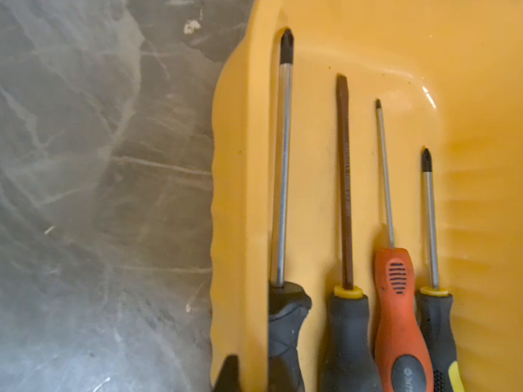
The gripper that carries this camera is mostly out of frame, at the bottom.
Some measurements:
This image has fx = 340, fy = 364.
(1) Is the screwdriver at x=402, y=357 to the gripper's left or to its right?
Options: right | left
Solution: right
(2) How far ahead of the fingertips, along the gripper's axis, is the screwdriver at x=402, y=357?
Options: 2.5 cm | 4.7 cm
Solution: 4.7 cm
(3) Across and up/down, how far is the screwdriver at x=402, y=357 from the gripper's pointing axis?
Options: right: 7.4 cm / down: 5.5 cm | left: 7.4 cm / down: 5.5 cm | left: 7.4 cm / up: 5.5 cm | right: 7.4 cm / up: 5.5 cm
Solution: right: 7.4 cm / down: 5.5 cm
